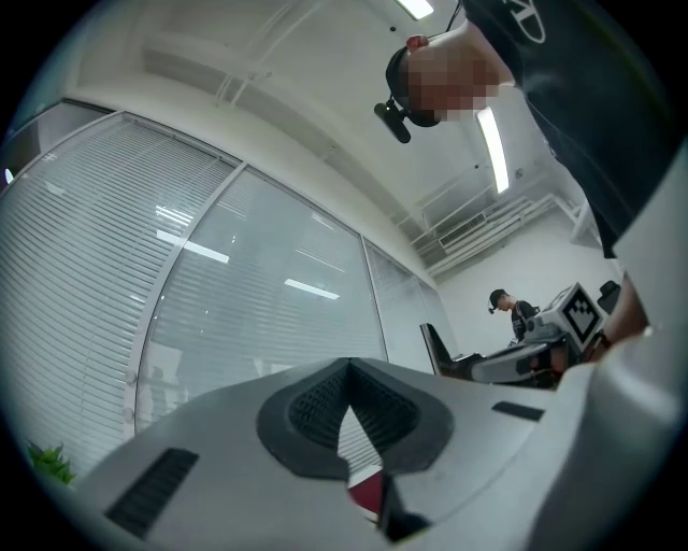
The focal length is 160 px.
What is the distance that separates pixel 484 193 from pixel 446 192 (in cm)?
91.4

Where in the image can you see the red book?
(366,495)

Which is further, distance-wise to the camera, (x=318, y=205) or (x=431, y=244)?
(x=431, y=244)

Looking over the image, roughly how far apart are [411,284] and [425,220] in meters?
1.65

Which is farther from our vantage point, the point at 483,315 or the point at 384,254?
the point at 483,315

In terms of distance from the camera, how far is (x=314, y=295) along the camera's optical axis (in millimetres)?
826

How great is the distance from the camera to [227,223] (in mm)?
644

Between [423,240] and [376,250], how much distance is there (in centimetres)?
223.1

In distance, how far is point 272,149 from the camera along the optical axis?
1282 millimetres

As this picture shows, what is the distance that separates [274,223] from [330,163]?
6.047 feet

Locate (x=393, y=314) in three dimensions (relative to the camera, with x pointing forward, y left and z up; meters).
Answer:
(1.304, -0.405, -0.331)

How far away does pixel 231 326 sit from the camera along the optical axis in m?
0.47

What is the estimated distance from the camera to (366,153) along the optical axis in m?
1.93

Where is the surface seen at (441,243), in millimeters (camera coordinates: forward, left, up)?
(3176, -2067, 680)

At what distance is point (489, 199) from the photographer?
8.078ft

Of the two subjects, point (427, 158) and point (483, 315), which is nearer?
point (427, 158)

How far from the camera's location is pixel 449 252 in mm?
3103

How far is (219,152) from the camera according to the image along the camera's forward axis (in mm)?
775
